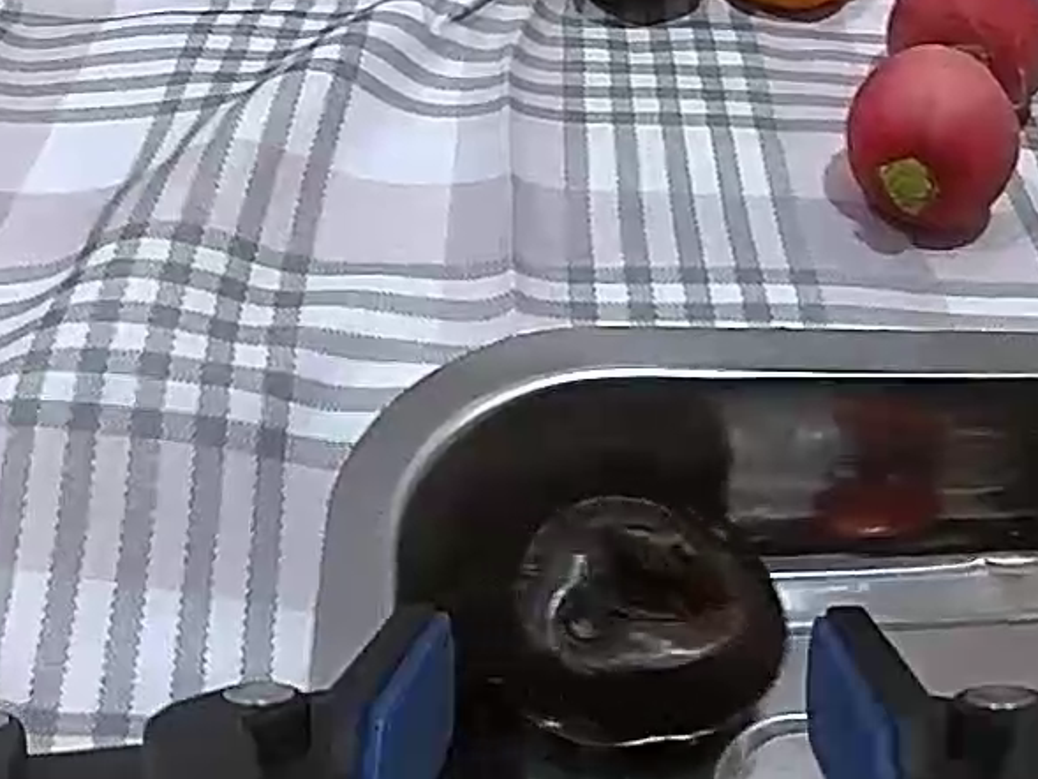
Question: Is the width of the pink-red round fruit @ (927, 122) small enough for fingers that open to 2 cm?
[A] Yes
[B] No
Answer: [B] No

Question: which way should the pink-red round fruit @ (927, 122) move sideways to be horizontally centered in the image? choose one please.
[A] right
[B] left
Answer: [B] left

